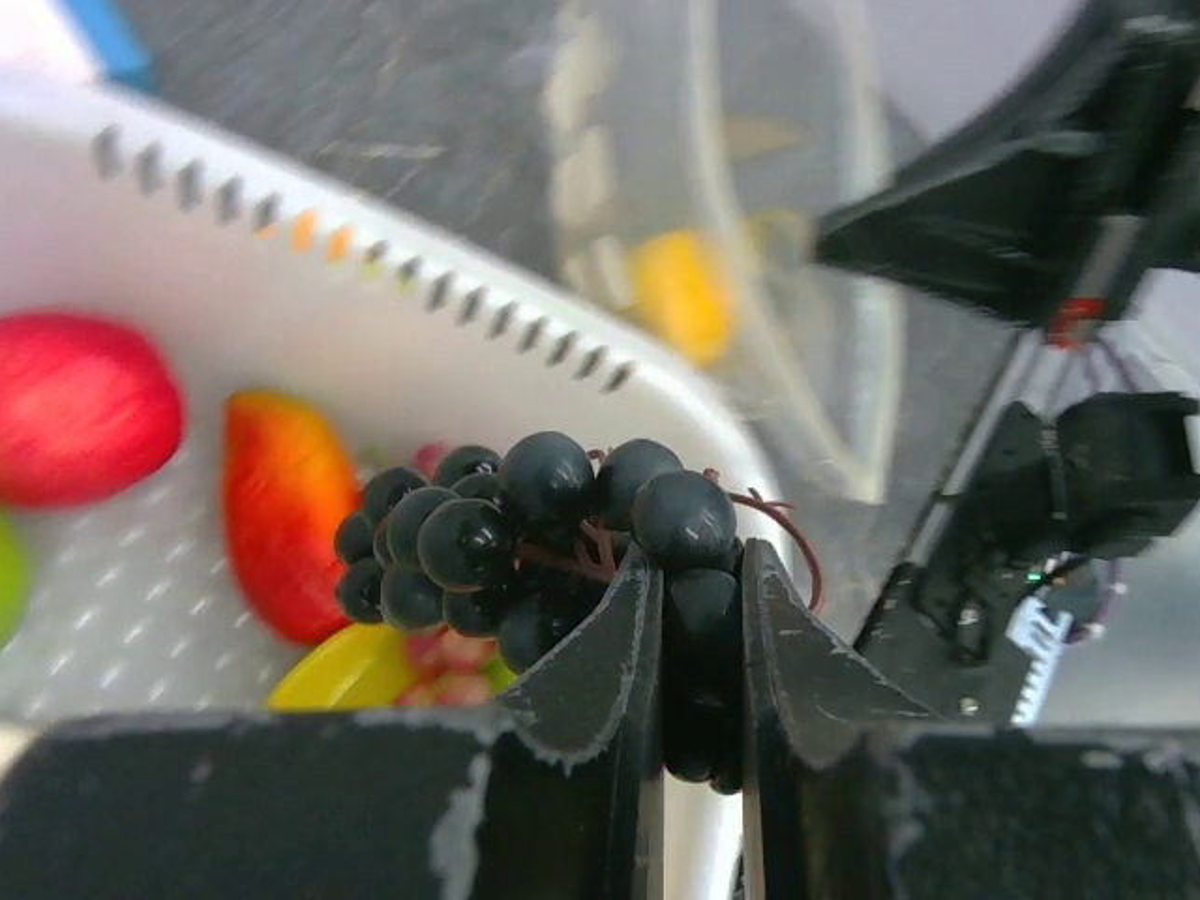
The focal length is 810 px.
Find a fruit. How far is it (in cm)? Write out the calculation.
Position in the image: (55, 379)
Edge pixels: (36, 312), (90, 502)
Size in pixels = √((90 − 36)² + (502 − 312)²) = 198 px
Actual size ≈ 7.1 cm
Depth = focal length × actual size / size in pixels = 810 × 7.1 / 198 = 29.0 cm
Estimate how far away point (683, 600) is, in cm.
11.2
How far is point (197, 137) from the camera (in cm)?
25.5
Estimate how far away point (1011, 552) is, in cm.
53.5
